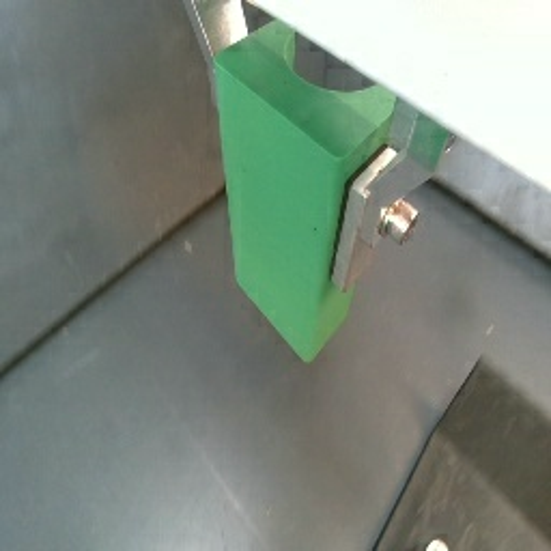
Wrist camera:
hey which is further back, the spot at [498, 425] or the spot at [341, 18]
the spot at [498, 425]
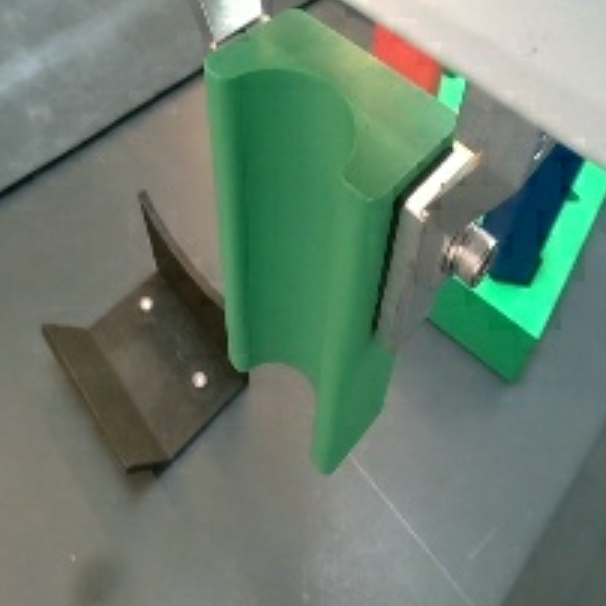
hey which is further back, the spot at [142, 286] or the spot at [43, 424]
the spot at [142, 286]
